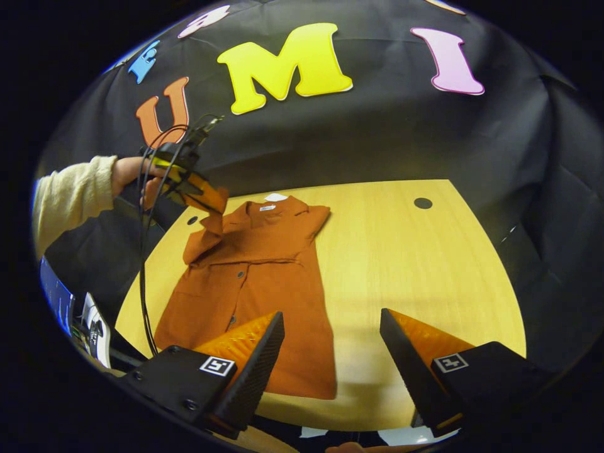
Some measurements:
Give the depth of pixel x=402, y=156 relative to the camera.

54.1 centimeters.

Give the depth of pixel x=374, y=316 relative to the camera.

30.3 centimeters.

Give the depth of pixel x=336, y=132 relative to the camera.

52.1 centimeters.

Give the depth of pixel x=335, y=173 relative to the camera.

64.6 centimeters.

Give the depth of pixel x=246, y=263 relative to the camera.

47.3 centimeters.

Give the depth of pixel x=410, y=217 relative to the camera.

47.9 centimeters.

